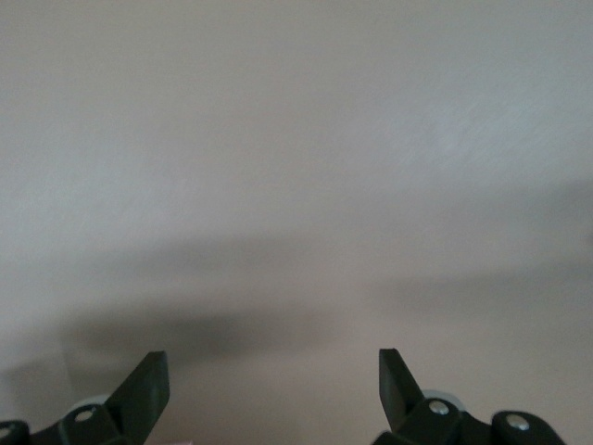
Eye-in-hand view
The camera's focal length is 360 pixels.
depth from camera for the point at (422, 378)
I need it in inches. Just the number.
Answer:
12.8
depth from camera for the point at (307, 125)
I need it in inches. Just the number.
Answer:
12.3
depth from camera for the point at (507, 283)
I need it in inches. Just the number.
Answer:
12.2
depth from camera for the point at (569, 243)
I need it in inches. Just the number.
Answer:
11.9
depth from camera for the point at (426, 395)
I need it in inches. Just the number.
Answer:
12.8
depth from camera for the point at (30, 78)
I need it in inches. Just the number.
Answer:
12.9
